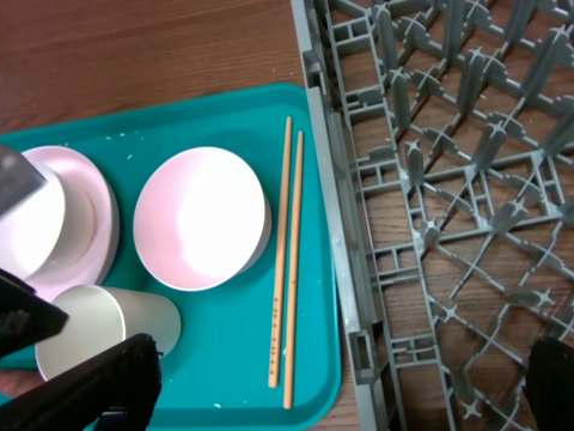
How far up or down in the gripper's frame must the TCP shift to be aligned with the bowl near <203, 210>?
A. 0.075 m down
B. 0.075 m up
A
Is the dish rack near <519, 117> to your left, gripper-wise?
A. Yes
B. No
B
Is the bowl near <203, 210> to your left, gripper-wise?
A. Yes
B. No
A
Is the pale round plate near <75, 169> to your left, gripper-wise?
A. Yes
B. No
A
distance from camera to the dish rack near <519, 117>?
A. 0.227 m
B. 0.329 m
B
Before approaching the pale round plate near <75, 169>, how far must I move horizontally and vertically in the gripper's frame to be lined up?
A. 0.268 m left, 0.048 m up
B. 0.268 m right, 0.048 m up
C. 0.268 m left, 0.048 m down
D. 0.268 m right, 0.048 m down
C
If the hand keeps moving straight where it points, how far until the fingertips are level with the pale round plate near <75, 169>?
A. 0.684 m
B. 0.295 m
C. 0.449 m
B
